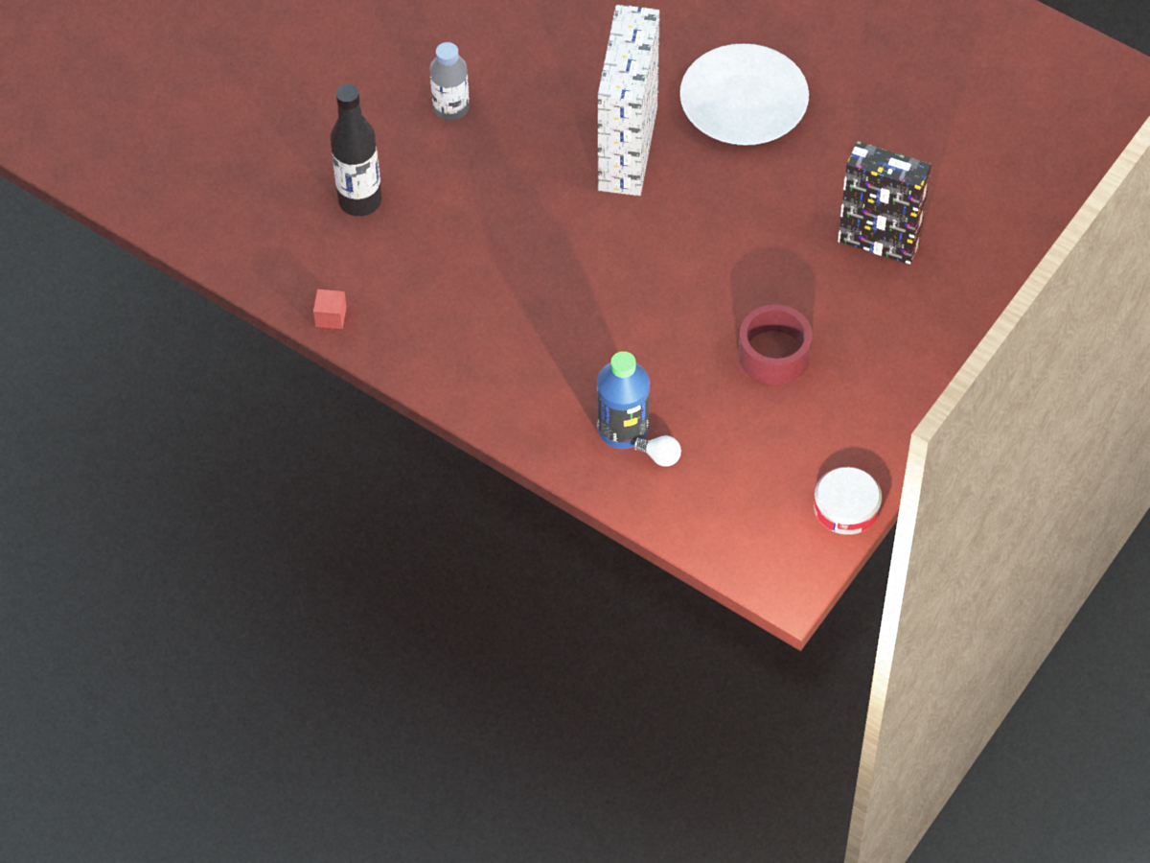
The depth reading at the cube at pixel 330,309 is 398 cm.
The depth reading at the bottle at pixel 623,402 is 381 cm.
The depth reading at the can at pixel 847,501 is 382 cm.
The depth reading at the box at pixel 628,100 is 395 cm.
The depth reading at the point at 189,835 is 450 cm.
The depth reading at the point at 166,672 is 465 cm.
